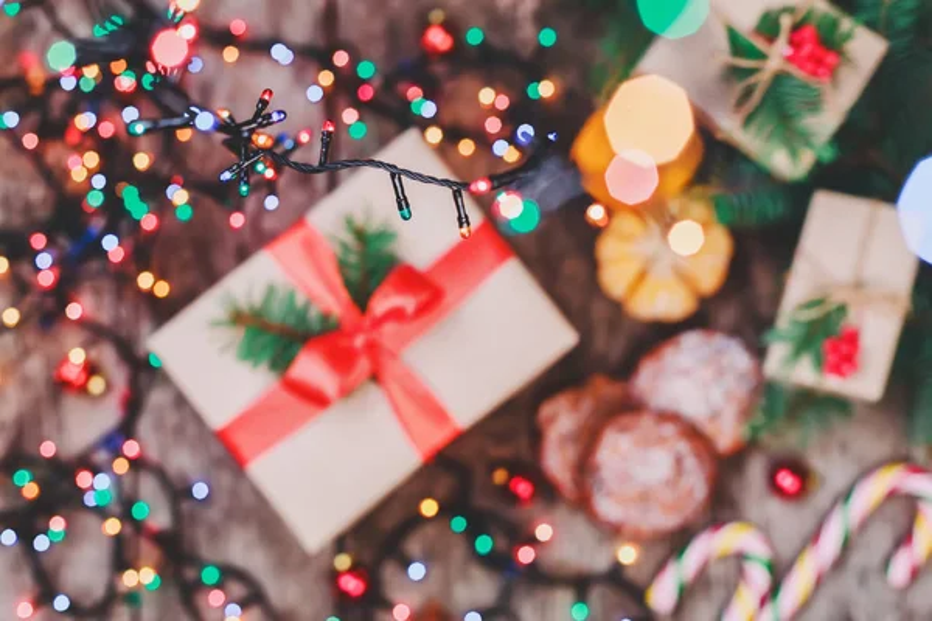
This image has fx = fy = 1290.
The length of the green fir sprig on gift at pixel (300,315) is what? -> 12 centimetres
Looking at the round cookie at pixel (702,384), how wide is it? -> 7 centimetres
What's the grasp width for the green fir sprig on gift at pixel (300,315)? -> 4 centimetres
how wide the kraft paper gift box at pixel (370,413) is? -> 15 centimetres
From the camera's point of view, which is nearer: the string of christmas lights at pixel (263,151) or the red satin ribbon at pixel (364,340)? -> the string of christmas lights
is the string of christmas lights at pixel (263,151) thinner than 6 centimetres across -> yes
